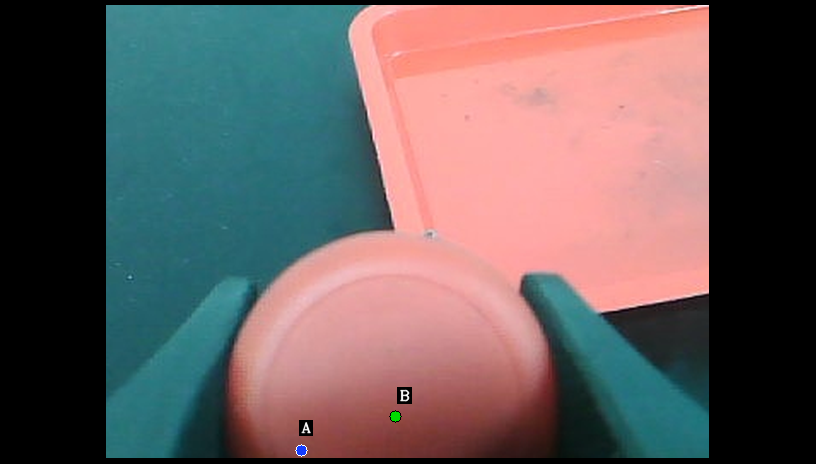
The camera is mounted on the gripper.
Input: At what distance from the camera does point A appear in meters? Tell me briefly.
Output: That's 0.098 m.
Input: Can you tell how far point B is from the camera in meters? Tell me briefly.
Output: Estimated at 0.098 m.
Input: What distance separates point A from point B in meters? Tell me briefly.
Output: roughly 0.011 m
